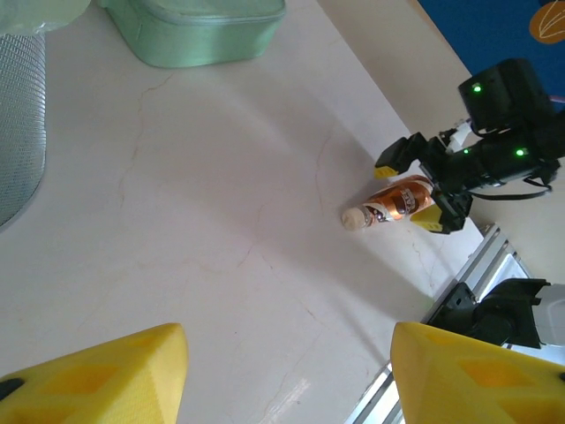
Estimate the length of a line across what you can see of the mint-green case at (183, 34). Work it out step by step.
Real span ≈ 21.2 cm
Endpoints: (122, 34), (273, 34)
Apparent span = 273 - 122 = 151 px
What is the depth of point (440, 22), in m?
0.65
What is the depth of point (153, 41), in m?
0.43
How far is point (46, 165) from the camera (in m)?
0.35
